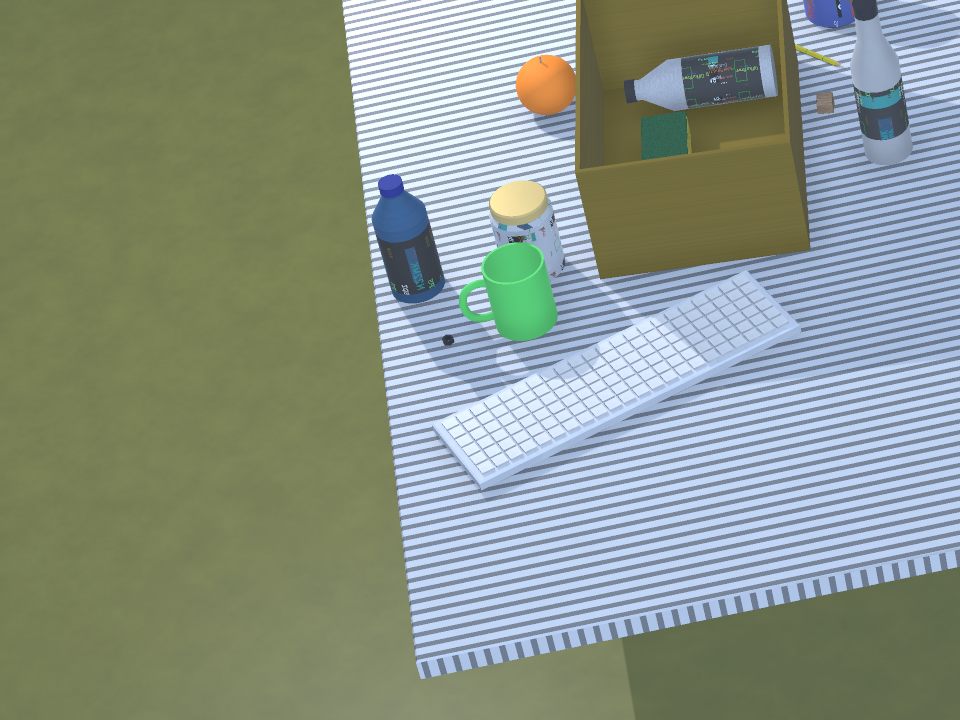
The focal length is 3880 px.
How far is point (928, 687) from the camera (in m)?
5.104
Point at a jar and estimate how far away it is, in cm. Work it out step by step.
Location: (527, 221)
Edge pixels: (495, 240), (556, 225)
Size in the image = √((556 - 495)² + (240 - 225)²) = 63 px
Real size ≈ 7.7 cm
Depth = focal length × real size / size in the image = 3880 × 7.7 / 63 = 474.2 cm
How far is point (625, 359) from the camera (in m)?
4.611
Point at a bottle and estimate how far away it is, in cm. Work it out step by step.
Location: (708, 79)
Edge pixels: (625, 91), (775, 70)
Size in the image = √((775 - 625)² + (91 - 70)²) = 151 px
Real size ≈ 19.4 cm
Depth = focal length × real size / size in the image = 3880 × 19.4 / 151 = 498.5 cm
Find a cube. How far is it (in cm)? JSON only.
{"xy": [825, 103], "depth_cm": 489.8}
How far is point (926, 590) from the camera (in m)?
5.237
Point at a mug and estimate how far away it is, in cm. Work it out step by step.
Location: (515, 292)
Edge pixels: (493, 250), (516, 340)
Size in the image = √((516 - 493)² + (340 - 250)²) = 93 px
Real size ≈ 11.3 cm
Depth = focal length × real size / size in the image = 3880 × 11.3 / 93 = 471.4 cm
